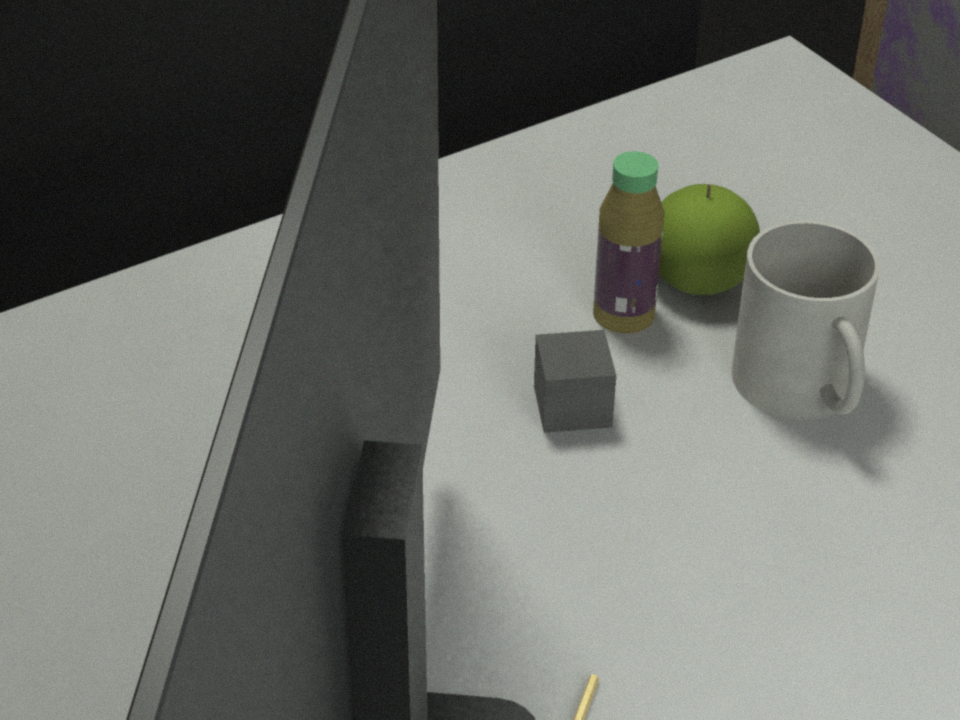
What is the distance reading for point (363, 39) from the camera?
677mm

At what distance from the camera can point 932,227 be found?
1.334m

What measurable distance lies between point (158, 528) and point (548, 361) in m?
0.270

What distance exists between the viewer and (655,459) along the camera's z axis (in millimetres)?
1142

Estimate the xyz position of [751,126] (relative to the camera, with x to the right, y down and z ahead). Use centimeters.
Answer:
(22.1, -19.0, 143.5)

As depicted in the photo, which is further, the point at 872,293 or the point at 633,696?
the point at 872,293

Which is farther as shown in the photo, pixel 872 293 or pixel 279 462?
pixel 872 293

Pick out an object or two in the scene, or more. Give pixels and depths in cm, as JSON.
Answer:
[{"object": "cube", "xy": [574, 381], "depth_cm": 113.4}]

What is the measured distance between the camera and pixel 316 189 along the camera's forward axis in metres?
0.595

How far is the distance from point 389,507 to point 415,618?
0.247 ft

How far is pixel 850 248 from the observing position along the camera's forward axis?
3.817ft

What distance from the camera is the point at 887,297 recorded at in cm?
127.0

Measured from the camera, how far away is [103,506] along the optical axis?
1107 millimetres

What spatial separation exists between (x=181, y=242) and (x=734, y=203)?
49.5 centimetres

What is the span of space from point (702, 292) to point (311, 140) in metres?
0.671

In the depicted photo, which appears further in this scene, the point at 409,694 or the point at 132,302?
the point at 132,302

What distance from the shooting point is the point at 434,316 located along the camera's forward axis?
3.386 ft

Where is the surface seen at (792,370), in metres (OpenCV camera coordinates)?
(0.203, 0.007, 1.145)
